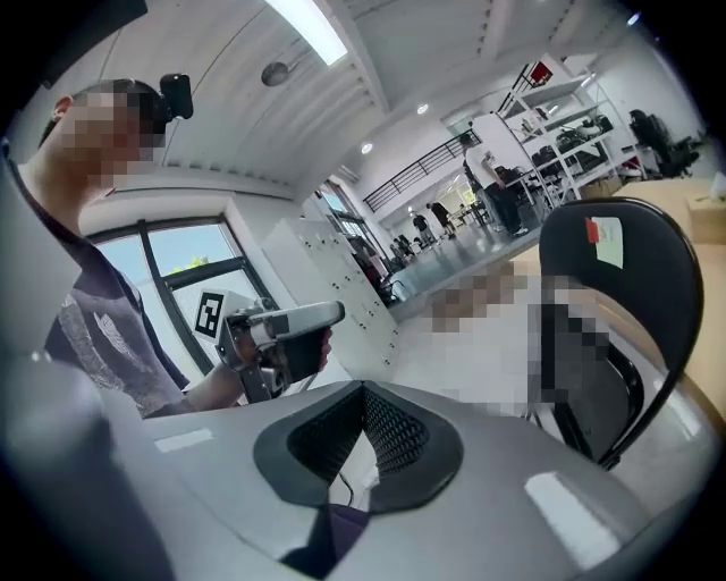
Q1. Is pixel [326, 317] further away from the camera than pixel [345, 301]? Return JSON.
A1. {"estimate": false}

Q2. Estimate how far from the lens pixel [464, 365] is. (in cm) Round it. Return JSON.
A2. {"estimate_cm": 119}

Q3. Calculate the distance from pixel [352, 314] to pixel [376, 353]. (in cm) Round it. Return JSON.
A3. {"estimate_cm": 42}

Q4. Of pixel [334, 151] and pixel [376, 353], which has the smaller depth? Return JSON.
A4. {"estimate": "pixel [376, 353]"}

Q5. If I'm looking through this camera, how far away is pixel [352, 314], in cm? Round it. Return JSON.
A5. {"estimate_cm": 153}

